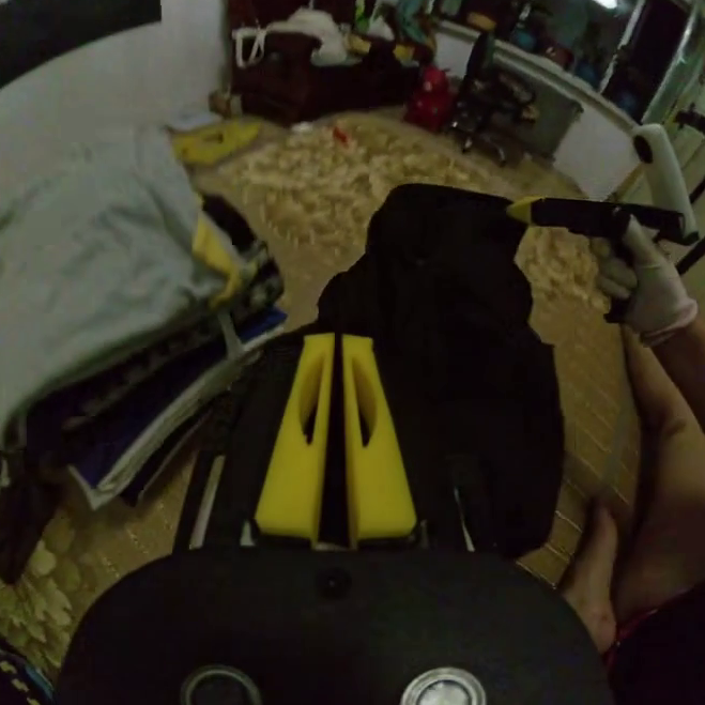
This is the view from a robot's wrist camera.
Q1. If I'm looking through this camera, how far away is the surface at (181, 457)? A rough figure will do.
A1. 15 in, roughly.

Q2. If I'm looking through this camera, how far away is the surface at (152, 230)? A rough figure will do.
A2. 10 in, roughly.

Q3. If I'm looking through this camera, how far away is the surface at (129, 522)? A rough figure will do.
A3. 13 in, roughly.

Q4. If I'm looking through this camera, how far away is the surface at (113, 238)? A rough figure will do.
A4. 9 in, roughly.

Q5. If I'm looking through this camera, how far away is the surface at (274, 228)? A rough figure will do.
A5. 25 in, roughly.

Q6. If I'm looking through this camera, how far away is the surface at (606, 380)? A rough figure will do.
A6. 24 in, roughly.

